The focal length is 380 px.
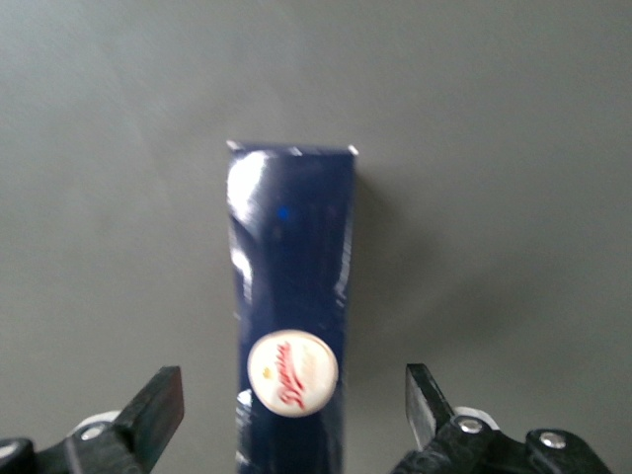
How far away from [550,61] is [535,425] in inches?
10.07

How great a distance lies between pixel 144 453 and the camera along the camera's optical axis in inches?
4.63

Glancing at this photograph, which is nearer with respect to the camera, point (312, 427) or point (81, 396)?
point (312, 427)

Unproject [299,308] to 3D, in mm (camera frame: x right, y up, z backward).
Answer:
(-7, -25, -146)

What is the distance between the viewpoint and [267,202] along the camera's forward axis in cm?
14.2

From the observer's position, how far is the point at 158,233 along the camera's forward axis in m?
0.253

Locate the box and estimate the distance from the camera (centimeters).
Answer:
[291,295], 14.6 centimeters

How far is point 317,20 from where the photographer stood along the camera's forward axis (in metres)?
0.226

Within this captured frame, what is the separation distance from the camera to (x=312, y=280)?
0.480 ft

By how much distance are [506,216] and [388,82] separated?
0.383ft

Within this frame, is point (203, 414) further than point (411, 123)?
Yes

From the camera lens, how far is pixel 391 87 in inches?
9.25

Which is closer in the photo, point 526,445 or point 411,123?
point 526,445

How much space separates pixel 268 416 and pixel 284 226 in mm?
74

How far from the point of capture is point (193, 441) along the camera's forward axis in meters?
0.287

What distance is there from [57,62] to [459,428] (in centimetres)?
28.1

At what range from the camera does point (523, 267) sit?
0.262m

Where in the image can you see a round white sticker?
[291, 371]

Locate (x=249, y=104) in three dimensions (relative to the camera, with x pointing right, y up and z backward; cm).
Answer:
(-4.3, 8.5, -23.5)
